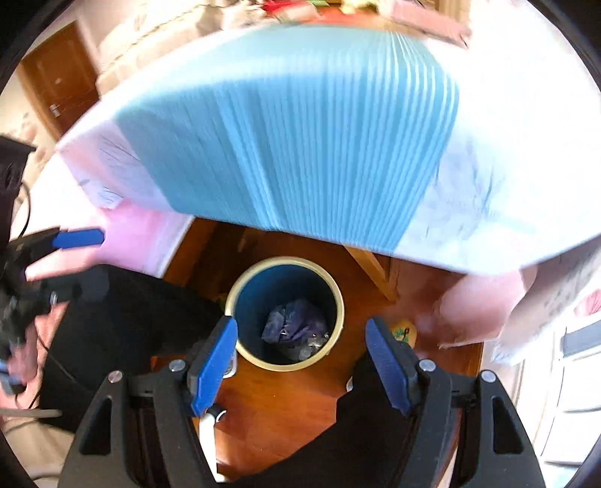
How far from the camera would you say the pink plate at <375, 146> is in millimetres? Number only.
not in view
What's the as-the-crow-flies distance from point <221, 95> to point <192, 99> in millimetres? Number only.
20
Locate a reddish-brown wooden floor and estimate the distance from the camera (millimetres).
<278, 405>, 568 millimeters
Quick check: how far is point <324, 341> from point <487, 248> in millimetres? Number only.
526
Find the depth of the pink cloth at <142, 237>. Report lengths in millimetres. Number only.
395
